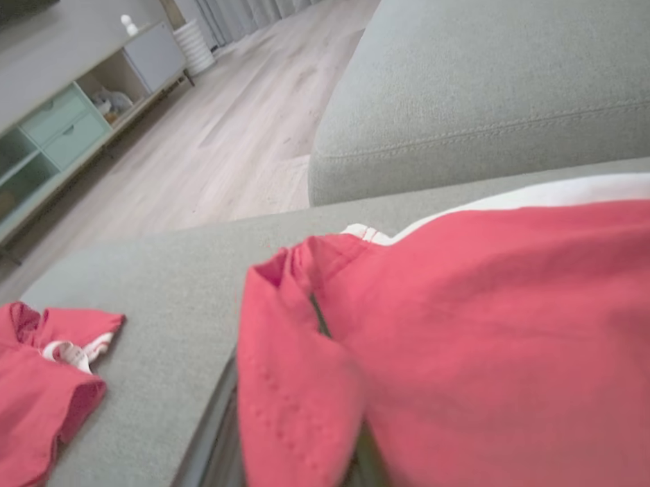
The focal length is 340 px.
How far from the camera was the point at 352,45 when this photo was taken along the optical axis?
182.3 centimetres

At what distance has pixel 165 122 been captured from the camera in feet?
7.349

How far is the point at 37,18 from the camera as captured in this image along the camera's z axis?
6.251 ft

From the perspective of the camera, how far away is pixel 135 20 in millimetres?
2551

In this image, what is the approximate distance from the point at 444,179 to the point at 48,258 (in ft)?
5.768

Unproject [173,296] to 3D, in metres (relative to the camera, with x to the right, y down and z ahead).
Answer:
(-0.126, 0.044, 0.270)

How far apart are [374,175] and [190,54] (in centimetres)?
298.8

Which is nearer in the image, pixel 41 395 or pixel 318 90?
pixel 41 395

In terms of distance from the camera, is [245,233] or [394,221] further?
[245,233]

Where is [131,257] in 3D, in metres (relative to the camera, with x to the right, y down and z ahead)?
(-0.220, 0.015, 0.366)

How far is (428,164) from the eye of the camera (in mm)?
392

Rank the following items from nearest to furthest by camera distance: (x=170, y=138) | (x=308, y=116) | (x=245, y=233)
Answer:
(x=245, y=233), (x=308, y=116), (x=170, y=138)

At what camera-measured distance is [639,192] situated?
157 mm

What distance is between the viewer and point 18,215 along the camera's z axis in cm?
152.8

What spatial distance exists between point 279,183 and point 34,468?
3.281 feet

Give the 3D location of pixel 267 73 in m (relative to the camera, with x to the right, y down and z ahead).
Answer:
(-0.348, -1.012, 2.085)

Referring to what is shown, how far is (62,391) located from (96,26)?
2.982 m

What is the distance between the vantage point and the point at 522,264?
0.135 metres

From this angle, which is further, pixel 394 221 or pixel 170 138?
pixel 170 138

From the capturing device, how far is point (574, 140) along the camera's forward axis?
0.340 m

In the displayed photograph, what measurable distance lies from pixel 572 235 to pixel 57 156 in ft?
7.293

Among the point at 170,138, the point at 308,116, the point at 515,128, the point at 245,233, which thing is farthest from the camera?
the point at 170,138

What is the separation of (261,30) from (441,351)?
3695 mm
